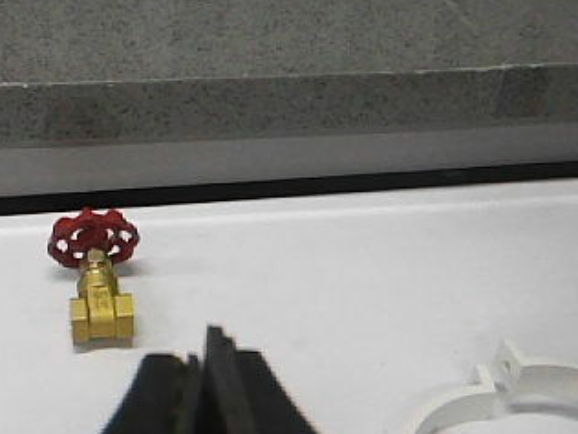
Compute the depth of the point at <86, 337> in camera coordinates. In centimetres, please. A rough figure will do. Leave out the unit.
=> 47
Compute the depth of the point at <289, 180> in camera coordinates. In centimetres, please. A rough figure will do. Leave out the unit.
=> 60
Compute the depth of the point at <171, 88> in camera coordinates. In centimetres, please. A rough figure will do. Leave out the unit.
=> 52
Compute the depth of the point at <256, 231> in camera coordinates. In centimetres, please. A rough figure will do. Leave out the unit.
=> 57
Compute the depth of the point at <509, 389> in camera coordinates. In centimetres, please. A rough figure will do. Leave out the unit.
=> 47
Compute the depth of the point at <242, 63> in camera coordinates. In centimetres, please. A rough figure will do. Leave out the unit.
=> 54
